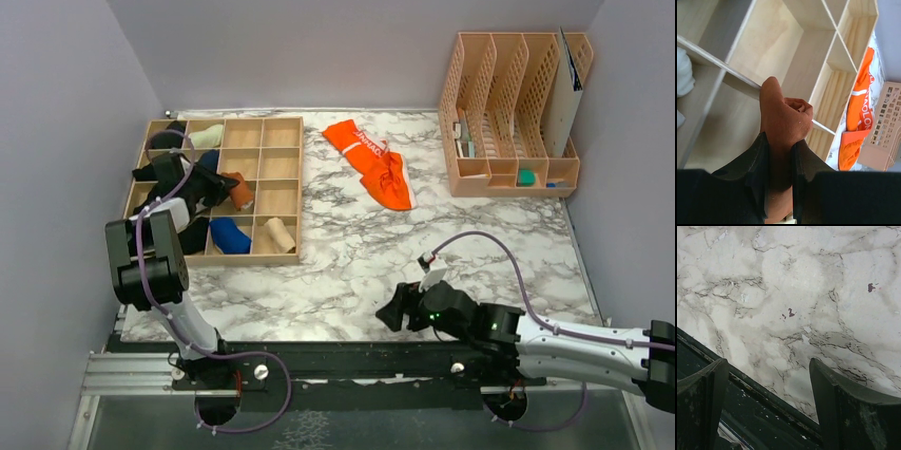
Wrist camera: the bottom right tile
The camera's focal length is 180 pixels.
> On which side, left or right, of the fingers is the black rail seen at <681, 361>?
left
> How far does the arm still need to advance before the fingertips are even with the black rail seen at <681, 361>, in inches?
approximately 3.4 in
